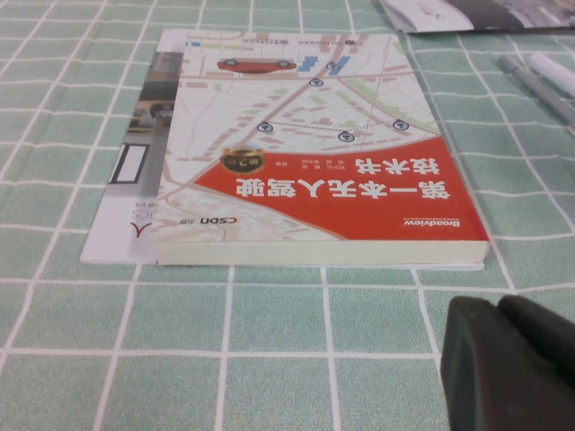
How far does the camera sit from point (154, 257)?
A) 313 millimetres
B) 214 millimetres
C) 459 millimetres
A
In this picture, how far from the camera is point (260, 115)?
A) 856 millimetres
B) 398 millimetres
C) 86 millimetres
D) 185 millimetres
B
quick check: point (172, 240) or point (496, 60) closer to cam?
A) point (496, 60)
B) point (172, 240)
B
Estimate the camera's range to point (458, 175).
A) 341 millimetres
B) 887 millimetres
C) 550 millimetres
D) 1432 millimetres
A
Roughly how far is point (154, 257) from point (559, 124) in the actual scene?
A) 314 millimetres
B) 152 millimetres
A
Depth estimate for point (220, 216), please.
A) 155 millimetres
B) 313 millimetres
B
Camera distance of point (559, 124)?
A) 686 millimetres
B) 153 millimetres
C) 253 millimetres
D) 416 millimetres
D
What is the distance between point (260, 115) and point (496, 60), measured point to point?
A) 234 millimetres
B) 124 millimetres
A
